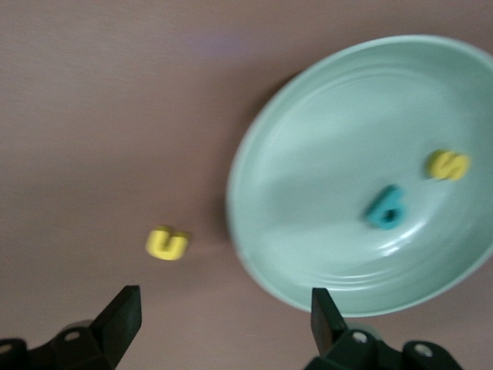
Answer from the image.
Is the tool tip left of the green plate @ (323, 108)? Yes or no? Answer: Yes.
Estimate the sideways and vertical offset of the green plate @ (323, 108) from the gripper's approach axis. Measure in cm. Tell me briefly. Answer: Go 6.0 centimetres right and 10.6 centimetres up.
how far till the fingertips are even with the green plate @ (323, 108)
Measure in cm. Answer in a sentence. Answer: In the gripper's forward direction, the gap from the tips to the green plate @ (323, 108) measures 4.0 centimetres.
